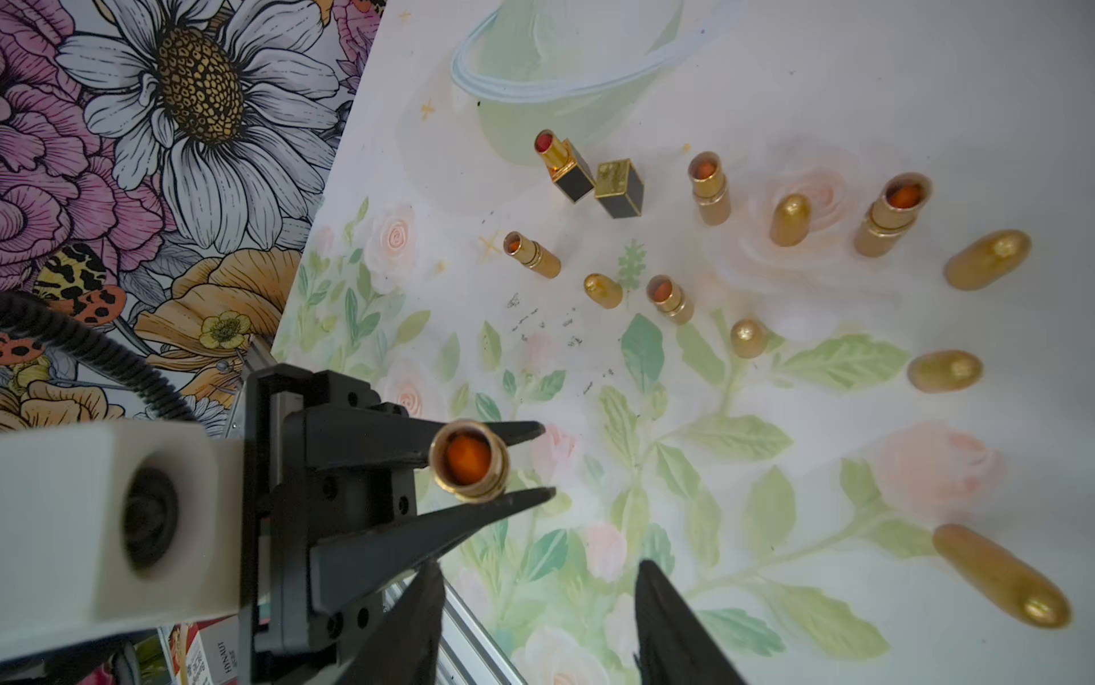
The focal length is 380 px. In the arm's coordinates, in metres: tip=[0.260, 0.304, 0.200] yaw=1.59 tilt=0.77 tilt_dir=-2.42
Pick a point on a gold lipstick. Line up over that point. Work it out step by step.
Gold lipstick: pixel (469, 460)
Spot straight below the gripper: (691, 465)
Gap right in the image ≈ -0.035 m
Gap up in the image ≈ 0.022 m
Image right, in the arm's axes = (cos(yaw), sin(yaw)) = (cos(1.59), sin(1.59)) = (-0.019, 1.000)
Image up, in the arm's axes = (-sin(yaw), cos(yaw)) = (-1.000, -0.019)
Move = gap right × image right + gap up × image up = -0.035 × (-0.019, 1.000) + 0.022 × (-1.000, -0.019) = (-0.021, -0.035) m
Goal = tip + move = (0.260, 0.304) + (-0.021, -0.035) = (0.239, 0.269) m
Distance to move = √((-0.021)² + (-0.035)²) = 0.041 m
Lined up before moving (within 0.02 m)? 0.041 ≥ 0.02, so no
